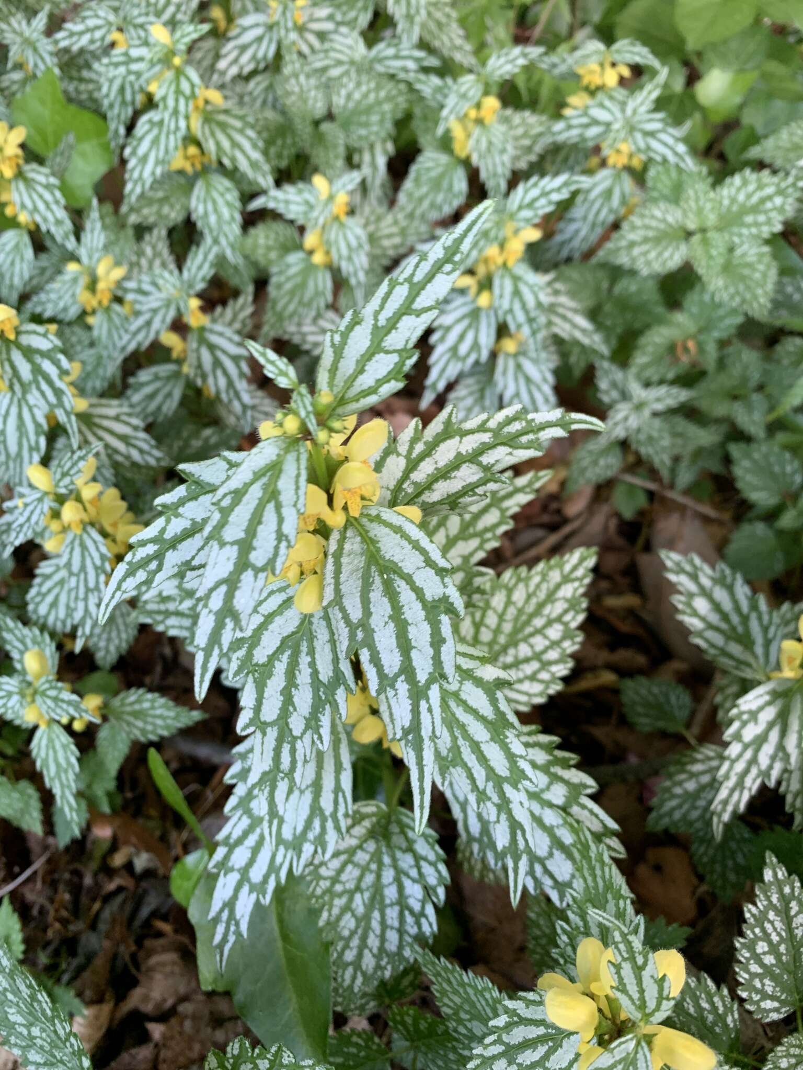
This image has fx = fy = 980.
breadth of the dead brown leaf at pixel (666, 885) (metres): 0.029
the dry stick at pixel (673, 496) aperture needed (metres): 0.004
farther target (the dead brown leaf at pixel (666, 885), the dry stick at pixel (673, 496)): dry stick
